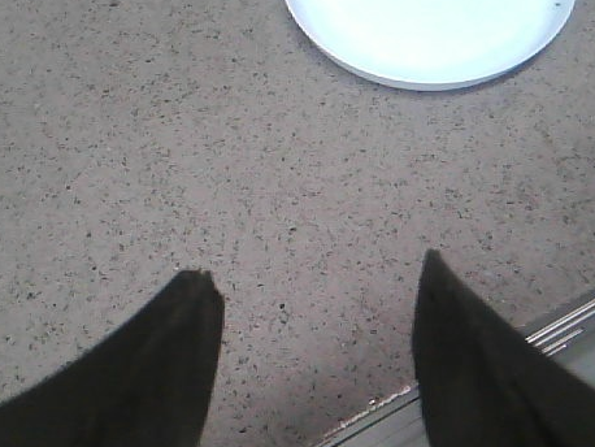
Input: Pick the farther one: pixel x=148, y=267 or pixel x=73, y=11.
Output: Pixel x=73, y=11
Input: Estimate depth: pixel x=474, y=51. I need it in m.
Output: 0.373 m
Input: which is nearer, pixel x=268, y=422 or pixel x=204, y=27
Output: Pixel x=268, y=422
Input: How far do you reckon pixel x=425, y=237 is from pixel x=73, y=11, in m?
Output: 0.269 m
